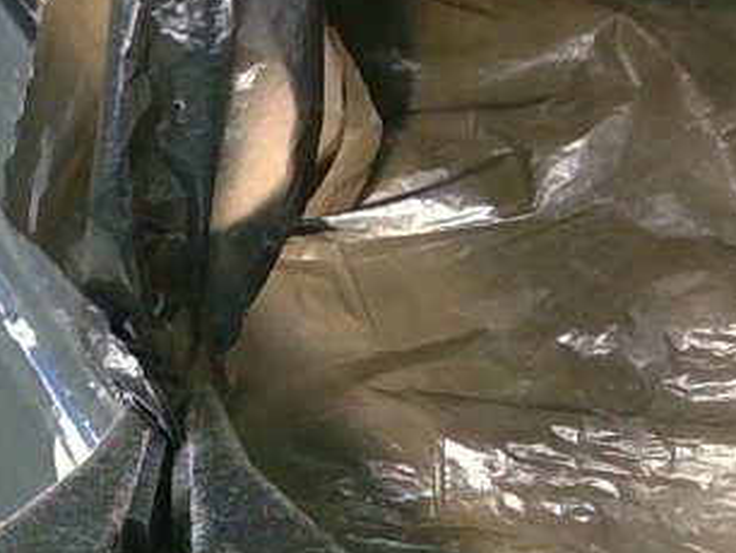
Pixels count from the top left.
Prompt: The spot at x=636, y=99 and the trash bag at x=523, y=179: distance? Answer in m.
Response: roughly 0.02 meters

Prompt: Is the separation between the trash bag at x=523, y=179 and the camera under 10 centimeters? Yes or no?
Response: no

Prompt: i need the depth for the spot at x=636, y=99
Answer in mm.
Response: roughly 163 millimeters

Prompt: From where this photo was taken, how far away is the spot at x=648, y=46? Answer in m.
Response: roughly 0.16 meters

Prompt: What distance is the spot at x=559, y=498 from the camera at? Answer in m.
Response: roughly 0.17 meters

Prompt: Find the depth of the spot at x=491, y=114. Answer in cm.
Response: roughly 18 centimeters

